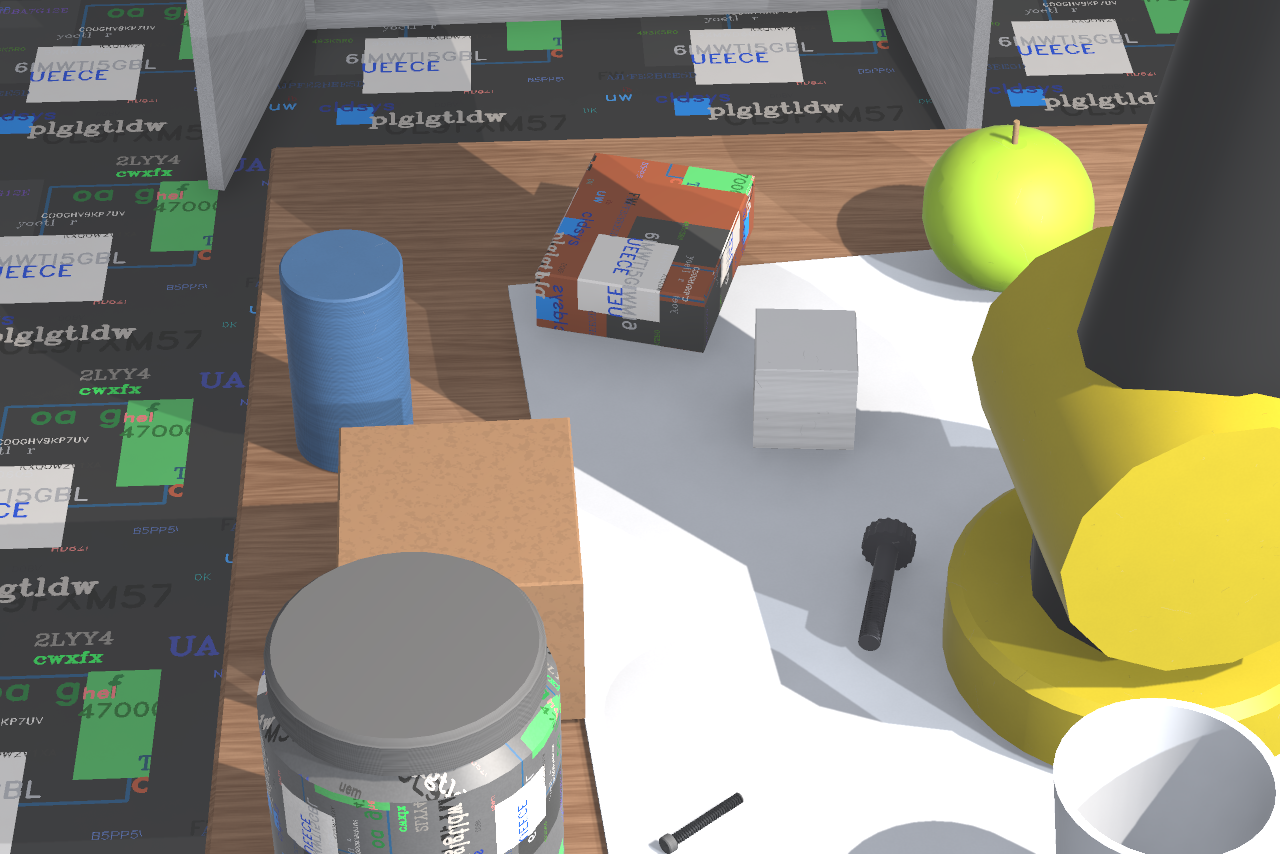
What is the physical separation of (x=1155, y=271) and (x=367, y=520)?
27.6cm

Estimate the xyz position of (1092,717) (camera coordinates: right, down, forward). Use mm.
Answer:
(136, 87, 840)

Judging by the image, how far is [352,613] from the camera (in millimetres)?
814

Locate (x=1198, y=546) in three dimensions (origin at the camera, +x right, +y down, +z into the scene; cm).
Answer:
(17.5, 3.7, 87.5)

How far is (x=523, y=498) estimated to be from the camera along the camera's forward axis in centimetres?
94.9

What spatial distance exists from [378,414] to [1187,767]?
1.133ft

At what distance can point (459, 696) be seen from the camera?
2.583 feet

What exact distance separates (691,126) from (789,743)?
1602mm

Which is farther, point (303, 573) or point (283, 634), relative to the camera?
point (303, 573)

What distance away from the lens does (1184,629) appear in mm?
898

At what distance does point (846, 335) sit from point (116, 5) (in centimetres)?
174.7

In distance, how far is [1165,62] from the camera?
8.494 feet

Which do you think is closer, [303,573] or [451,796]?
[451,796]

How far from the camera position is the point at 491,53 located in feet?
8.536

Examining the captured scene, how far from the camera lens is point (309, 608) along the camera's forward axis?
0.815m

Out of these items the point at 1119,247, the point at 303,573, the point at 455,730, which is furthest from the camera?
the point at 303,573

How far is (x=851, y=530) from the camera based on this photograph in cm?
103.3
